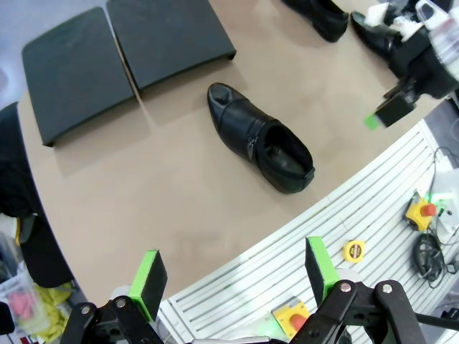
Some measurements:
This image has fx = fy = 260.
- In the real world, how wide is the shoe seen at column 262, row 140? Use inches. Tell me briefly.
- Around 4 in, I'd say.
- How far from the camera would you say the yellow tape measure seen at column 353, row 251 is? Use inches. Tell me briefly.
- Somewhere near 25 in.
- What is the distance between the yellow tape measure seen at column 353, row 251 and the stand seen at column 165, row 41, measured point to point? Use inches. Answer in a sentence.
- I get 27 in.
